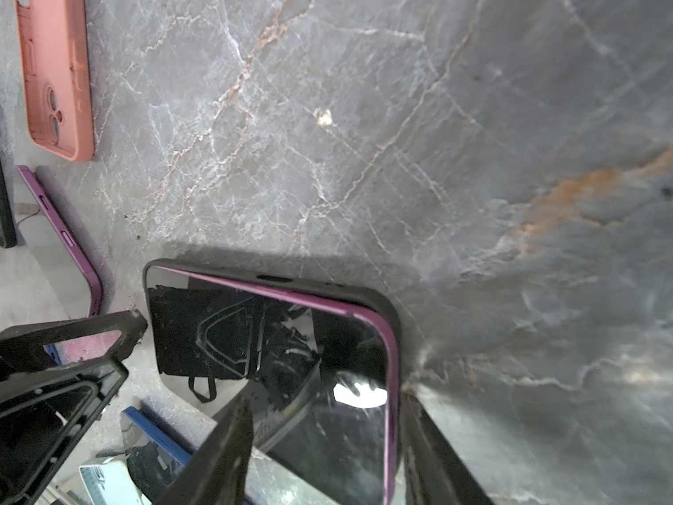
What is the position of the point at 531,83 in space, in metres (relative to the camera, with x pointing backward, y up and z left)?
(-0.076, 0.039, -0.048)

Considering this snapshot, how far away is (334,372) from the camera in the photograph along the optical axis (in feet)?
0.344

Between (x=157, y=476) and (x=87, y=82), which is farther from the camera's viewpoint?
(x=157, y=476)

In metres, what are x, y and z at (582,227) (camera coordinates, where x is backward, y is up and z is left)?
(-0.077, 0.006, -0.061)

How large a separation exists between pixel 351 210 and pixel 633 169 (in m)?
0.072

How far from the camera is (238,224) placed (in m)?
0.138

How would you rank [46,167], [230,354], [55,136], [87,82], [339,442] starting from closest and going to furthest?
[339,442] < [230,354] < [87,82] < [55,136] < [46,167]

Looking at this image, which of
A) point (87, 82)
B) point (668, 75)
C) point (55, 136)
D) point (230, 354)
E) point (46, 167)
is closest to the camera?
point (668, 75)

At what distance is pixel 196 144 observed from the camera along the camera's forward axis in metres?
0.141

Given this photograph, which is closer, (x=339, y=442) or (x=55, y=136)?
(x=339, y=442)

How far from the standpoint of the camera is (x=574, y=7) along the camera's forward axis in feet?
0.226

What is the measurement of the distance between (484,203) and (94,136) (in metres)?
0.235

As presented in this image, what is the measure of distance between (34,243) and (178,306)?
0.268 m

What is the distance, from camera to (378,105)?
9.5 centimetres

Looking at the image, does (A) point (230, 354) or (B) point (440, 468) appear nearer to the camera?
(B) point (440, 468)

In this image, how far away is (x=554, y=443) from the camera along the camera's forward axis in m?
0.091

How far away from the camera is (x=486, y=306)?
0.092 metres

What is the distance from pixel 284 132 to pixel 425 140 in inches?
2.12

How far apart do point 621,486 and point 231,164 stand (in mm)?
163

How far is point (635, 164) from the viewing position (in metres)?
0.070

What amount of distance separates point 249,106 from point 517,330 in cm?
12.1

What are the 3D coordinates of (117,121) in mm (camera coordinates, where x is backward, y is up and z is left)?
(-173, 74, 133)

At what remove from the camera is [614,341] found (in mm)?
79
